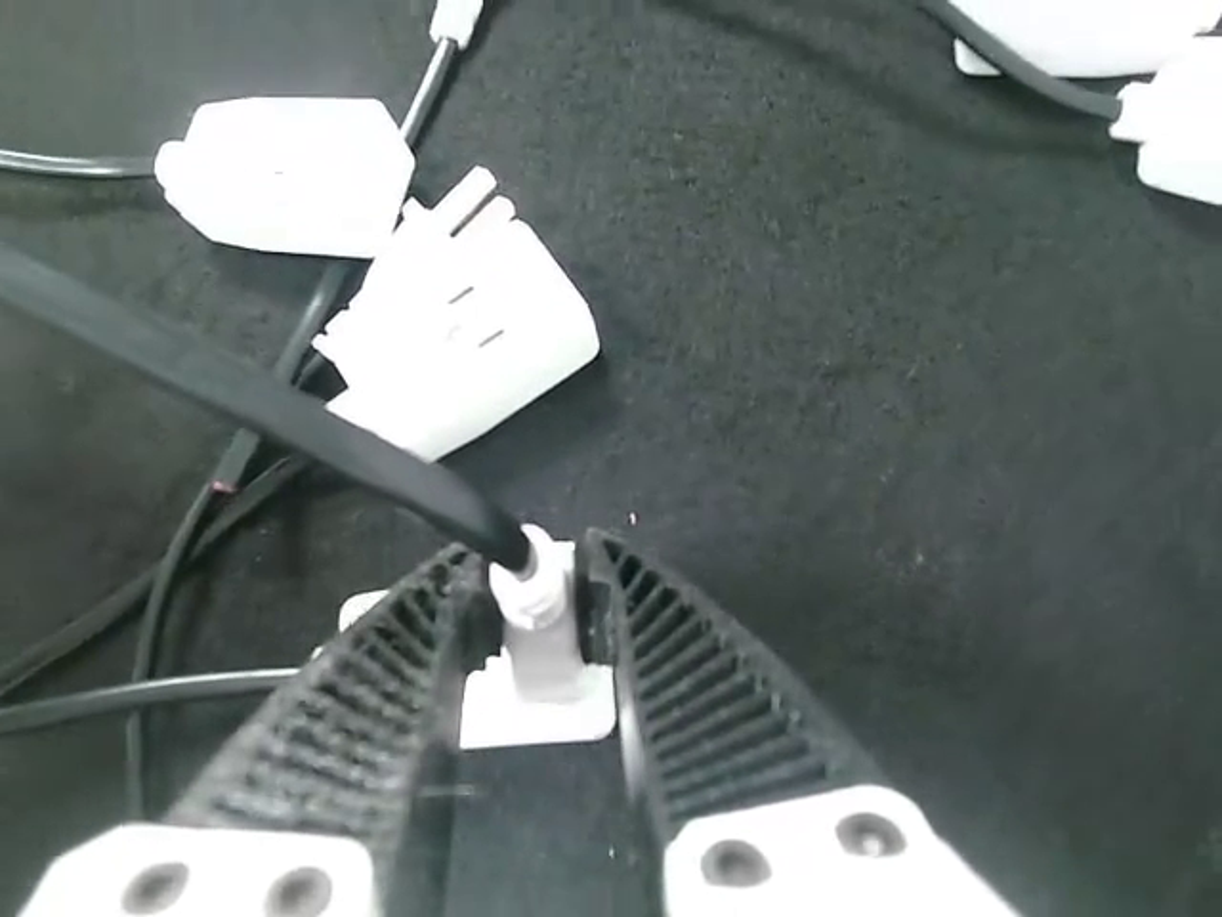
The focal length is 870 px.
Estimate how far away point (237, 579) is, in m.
0.180
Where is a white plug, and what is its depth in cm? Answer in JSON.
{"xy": [539, 660], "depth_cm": 12.8}
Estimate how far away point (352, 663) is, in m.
0.099
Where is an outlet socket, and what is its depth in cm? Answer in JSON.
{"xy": [459, 318], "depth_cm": 17.3}
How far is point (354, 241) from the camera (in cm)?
18.9
